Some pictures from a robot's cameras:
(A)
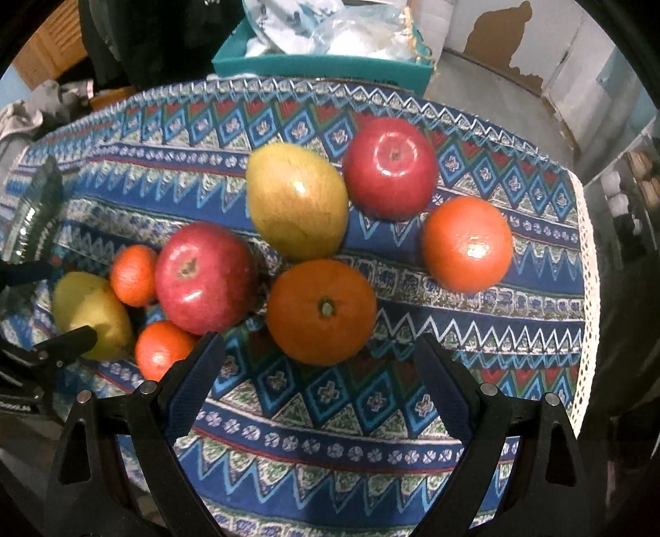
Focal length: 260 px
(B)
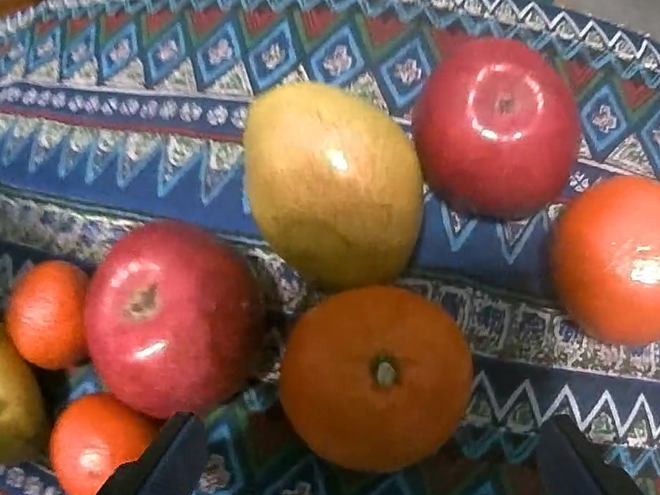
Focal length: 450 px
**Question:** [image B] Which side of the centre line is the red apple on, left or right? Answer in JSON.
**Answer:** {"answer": "left"}

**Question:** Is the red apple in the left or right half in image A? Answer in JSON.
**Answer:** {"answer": "left"}

